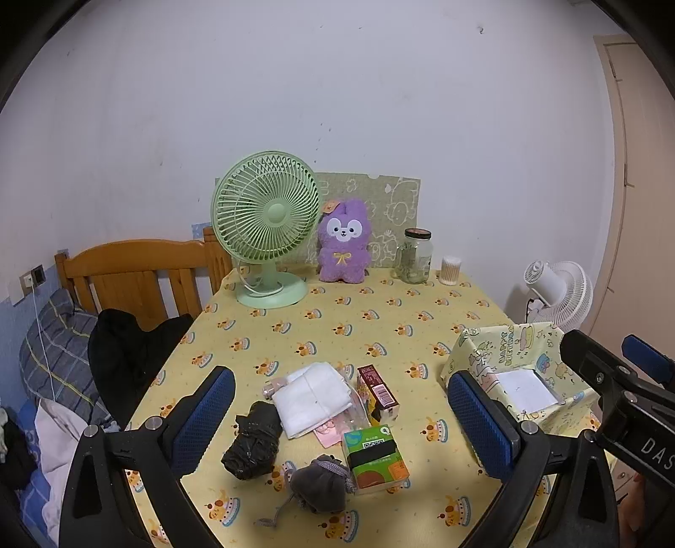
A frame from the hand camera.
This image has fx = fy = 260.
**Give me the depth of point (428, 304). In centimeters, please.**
about 58.5 centimeters

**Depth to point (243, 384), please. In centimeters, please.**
about 34.6 centimeters

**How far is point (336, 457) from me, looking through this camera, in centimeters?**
about 25.0 centimeters

